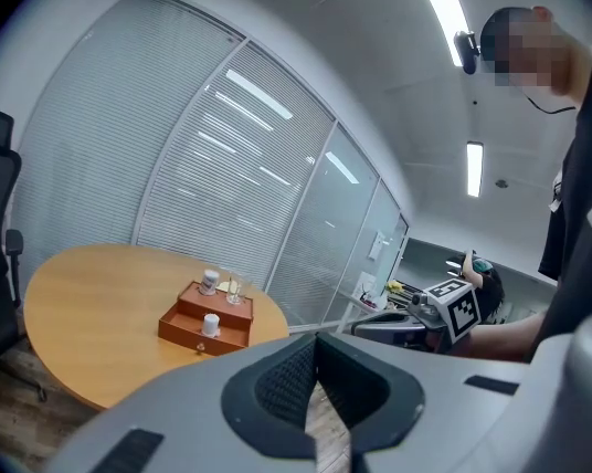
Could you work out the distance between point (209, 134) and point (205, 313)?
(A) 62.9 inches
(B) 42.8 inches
B

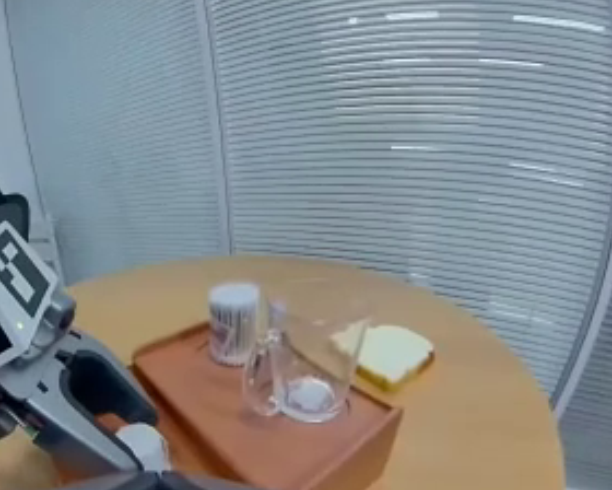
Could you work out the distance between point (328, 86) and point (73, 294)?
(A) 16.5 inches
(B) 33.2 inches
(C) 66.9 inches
B

